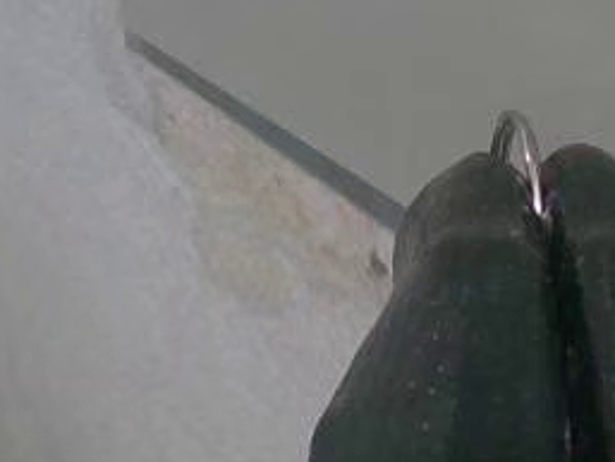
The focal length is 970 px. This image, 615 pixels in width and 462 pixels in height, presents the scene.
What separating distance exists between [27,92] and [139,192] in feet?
0.25

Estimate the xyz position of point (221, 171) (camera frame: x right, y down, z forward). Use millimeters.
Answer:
(-19, -14, 231)

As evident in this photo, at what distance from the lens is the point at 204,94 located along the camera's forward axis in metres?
0.22

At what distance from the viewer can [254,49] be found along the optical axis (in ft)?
0.64

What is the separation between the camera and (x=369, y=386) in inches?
2.65

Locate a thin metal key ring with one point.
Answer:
(515, 137)

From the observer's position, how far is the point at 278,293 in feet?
0.75

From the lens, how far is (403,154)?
0.542 ft

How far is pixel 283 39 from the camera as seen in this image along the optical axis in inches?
7.29

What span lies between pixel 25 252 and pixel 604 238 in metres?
0.35

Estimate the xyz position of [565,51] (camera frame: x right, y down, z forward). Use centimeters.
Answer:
(3.4, -2.4, 12.3)

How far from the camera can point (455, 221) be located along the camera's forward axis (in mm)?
79

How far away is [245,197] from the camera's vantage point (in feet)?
0.74

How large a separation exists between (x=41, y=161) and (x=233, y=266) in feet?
0.42
